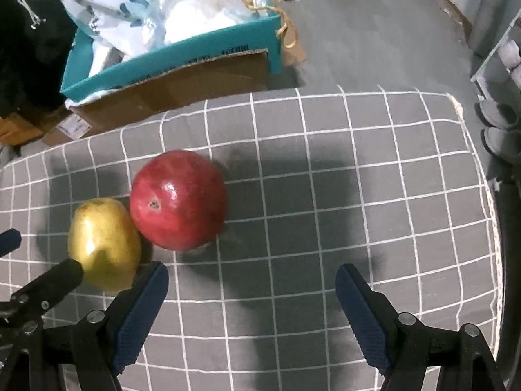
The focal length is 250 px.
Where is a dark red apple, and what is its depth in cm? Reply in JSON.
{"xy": [179, 203], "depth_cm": 14.8}
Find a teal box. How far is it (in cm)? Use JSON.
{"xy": [256, 34], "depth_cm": 28.8}
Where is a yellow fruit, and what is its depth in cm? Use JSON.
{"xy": [103, 238], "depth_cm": 15.5}
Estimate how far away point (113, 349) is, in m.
0.059
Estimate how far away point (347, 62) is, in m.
0.658
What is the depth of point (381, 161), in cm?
19.1
